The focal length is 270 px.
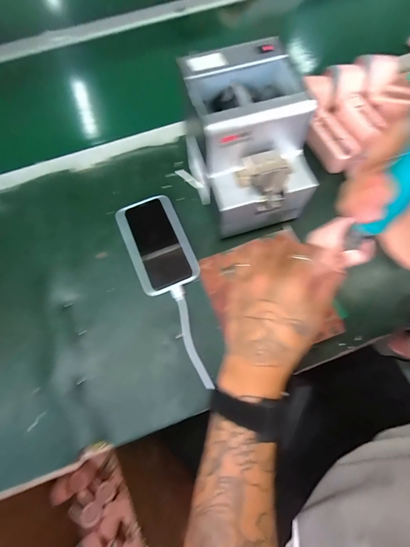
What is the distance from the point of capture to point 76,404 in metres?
0.326

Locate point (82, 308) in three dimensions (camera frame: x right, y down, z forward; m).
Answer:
(-0.163, 0.047, 0.368)

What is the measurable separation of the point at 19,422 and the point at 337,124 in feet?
1.922

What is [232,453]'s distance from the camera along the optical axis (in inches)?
9.22

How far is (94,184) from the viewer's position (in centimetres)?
41.8

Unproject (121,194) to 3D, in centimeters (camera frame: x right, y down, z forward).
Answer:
(-13.0, -12.3, 42.6)

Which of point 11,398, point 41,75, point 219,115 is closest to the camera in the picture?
point 219,115

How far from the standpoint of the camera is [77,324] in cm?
36.0

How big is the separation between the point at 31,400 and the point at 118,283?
0.172 m

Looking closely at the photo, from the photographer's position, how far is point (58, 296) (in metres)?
0.366

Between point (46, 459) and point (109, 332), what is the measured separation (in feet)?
0.490

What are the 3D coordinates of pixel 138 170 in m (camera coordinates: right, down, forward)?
(-0.105, -0.163, 0.435)

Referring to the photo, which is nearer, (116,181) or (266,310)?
(266,310)

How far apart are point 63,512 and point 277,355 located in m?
0.928

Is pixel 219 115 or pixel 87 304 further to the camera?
pixel 87 304

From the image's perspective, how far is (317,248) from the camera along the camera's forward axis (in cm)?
31.2

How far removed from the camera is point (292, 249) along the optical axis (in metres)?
0.292

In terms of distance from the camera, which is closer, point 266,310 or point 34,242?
point 266,310

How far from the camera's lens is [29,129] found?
0.566 meters

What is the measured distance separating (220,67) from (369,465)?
0.492 meters

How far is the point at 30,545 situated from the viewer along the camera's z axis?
26.51 inches

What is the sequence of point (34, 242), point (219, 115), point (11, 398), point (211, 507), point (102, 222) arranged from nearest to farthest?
point (211, 507) → point (219, 115) → point (11, 398) → point (34, 242) → point (102, 222)

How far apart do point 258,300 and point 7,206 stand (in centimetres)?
36.5
